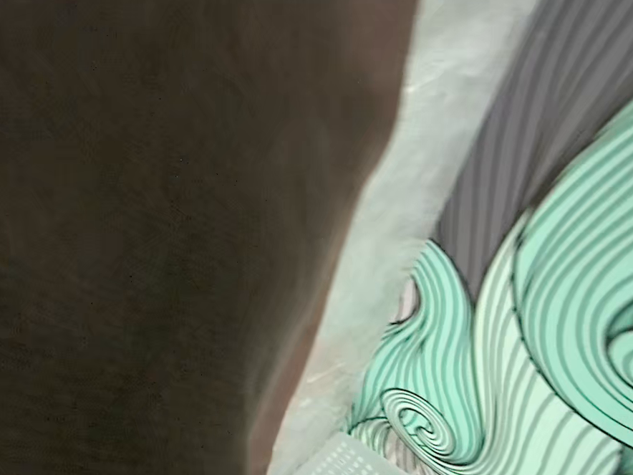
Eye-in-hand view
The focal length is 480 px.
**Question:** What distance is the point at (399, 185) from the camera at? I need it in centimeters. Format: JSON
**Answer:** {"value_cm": 33.2}

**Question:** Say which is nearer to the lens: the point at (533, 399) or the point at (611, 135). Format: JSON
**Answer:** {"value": "point at (611, 135)"}

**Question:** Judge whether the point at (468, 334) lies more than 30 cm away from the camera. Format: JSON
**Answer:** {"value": true}

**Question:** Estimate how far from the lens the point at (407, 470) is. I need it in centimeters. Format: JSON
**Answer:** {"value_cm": 75.8}

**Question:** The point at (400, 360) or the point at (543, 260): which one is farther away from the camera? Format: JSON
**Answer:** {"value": "point at (400, 360)"}

